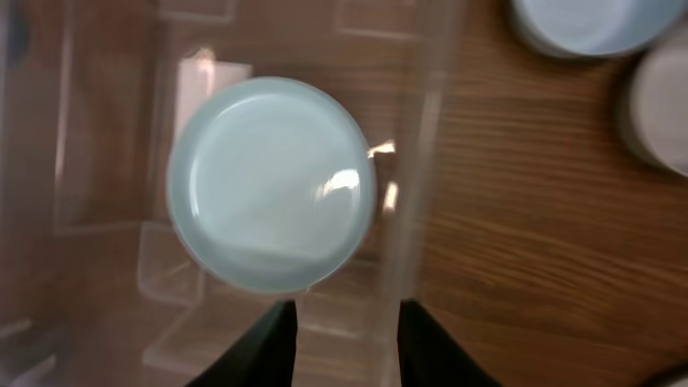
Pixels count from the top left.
<question>Do I correct left or right to get aligned with the white bowl @ (572, 28)? Answer in JSON.</question>
<answer>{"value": "right"}</answer>
<question>distance left right from fingers to the light blue plate @ (271, 175)? (Unit: cm) Answer in JSON. Count right as positive.</question>
<answer>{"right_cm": -6.5}</answer>
<question>How far away along the pointing direction is the light blue plate @ (271, 175) from the gripper fingertips? (Unit: cm) Answer in JSON.</question>
<answer>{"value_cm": 22.3}</answer>
<question>How much further along its pointing direction must the tool tip go to reach the level of the white bowl @ (572, 28)? (Unit: cm) Answer in JSON.</question>
<answer>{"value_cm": 24.9}</answer>
<question>In the gripper's frame of reference, is the white bowl @ (572, 28) up or down from the jaws' axis, and how much? (Unit: cm) Answer in JSON. Positive means down.</question>
<answer>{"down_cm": -7.6}</answer>
